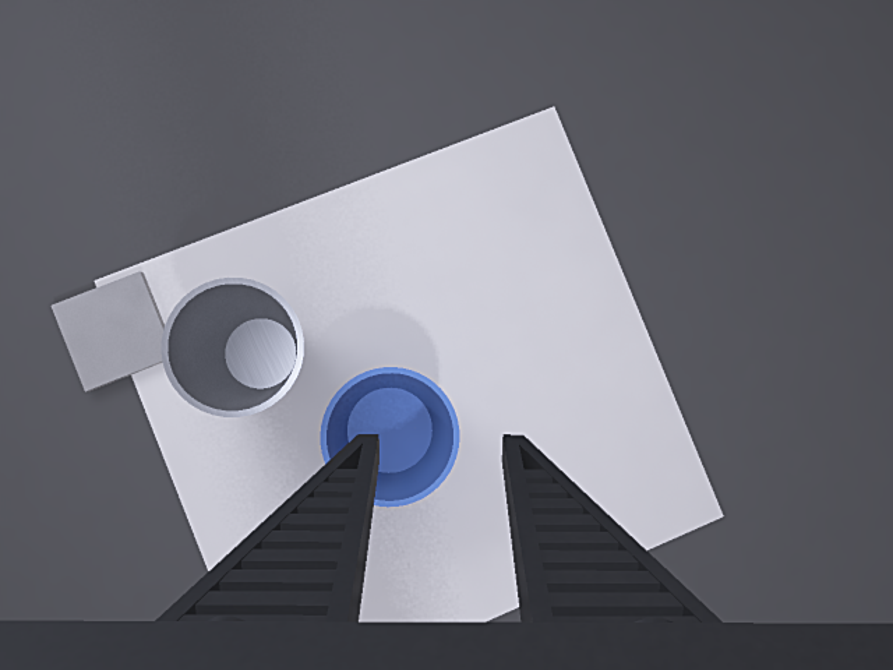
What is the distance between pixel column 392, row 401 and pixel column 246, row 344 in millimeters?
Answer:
90 mm
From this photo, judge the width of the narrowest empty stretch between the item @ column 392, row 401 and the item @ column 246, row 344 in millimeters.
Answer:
21 mm
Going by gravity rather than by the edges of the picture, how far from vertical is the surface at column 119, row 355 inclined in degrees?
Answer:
90 deg
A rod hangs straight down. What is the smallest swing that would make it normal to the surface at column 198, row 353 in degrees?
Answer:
83 deg
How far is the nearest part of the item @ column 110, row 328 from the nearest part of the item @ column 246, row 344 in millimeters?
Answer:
24 mm
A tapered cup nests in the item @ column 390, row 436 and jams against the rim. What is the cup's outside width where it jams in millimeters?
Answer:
65 mm
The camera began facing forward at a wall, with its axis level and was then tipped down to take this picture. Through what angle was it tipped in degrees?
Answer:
84 deg
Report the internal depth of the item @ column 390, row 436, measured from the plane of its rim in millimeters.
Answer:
55 mm
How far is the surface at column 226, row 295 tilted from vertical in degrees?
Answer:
7 deg
